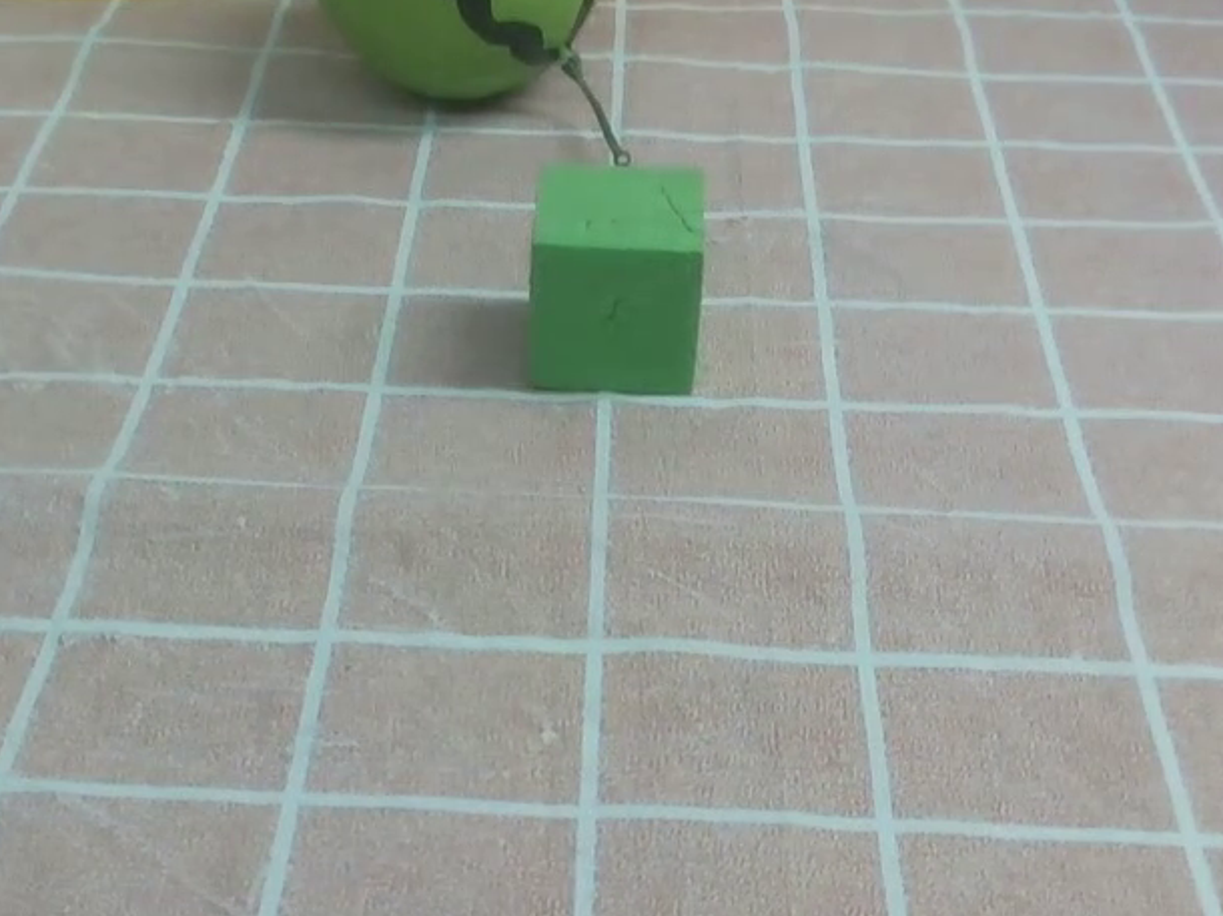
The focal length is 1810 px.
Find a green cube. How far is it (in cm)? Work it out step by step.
Position in the image: (620, 213)
Edge pixels: (612, 394), (620, 169)
Size in pixels = √((620 - 612)² + (394 - 169)²) = 225 px
Real size ≈ 4.8 cm
Depth = focal length · real size / size in pixels = 1810 · 4.8 / 225 = 38.6 cm
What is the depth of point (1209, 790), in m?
0.301
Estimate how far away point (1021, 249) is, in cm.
43.2
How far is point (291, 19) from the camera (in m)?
0.528
